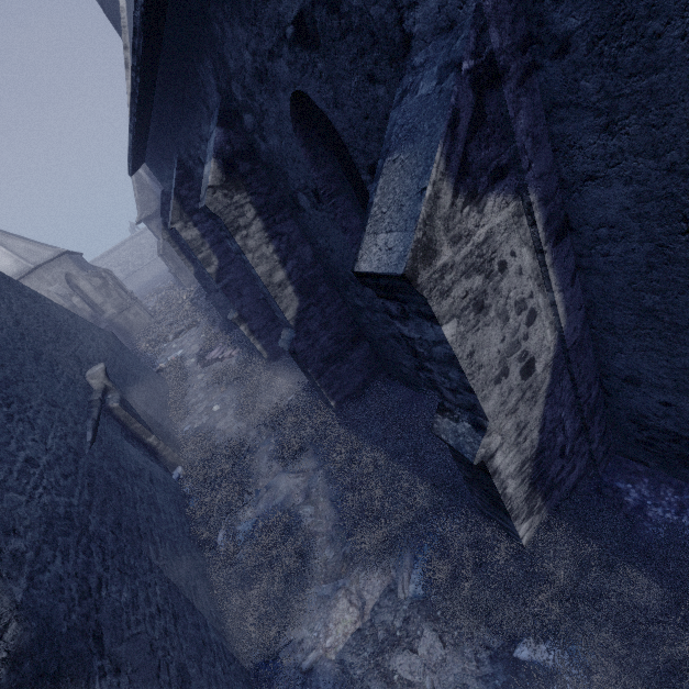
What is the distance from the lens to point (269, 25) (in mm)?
3538

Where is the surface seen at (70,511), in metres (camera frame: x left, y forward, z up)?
(3.31, 4.28, -2.03)

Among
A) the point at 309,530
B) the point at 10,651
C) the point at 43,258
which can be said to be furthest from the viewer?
the point at 43,258

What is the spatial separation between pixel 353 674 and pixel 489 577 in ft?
6.42

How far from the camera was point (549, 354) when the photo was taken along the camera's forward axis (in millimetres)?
3376

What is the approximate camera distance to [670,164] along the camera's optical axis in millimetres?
2239

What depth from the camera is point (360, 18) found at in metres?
2.75

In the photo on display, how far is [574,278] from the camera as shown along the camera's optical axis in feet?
10.6

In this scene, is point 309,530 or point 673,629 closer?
point 673,629

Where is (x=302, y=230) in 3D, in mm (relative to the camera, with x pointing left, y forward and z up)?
(731, 6205, 2014)

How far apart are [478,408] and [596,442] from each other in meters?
2.21

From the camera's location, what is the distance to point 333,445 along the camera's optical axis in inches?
269

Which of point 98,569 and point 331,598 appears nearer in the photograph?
point 98,569

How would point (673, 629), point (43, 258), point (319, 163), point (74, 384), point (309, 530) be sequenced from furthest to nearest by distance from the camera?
point (43, 258) > point (74, 384) > point (309, 530) > point (319, 163) > point (673, 629)

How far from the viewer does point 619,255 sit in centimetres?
285

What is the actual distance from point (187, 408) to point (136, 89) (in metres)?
9.45

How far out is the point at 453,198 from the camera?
2381 millimetres

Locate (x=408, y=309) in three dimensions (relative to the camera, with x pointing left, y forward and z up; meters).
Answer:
(-0.50, 2.76, 0.28)

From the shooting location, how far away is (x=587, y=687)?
2.93 m

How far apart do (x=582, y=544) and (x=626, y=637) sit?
808 millimetres

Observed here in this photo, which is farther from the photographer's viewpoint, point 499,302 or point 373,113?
point 373,113

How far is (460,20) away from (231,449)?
8.73 meters

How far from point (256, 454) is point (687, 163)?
8349 mm
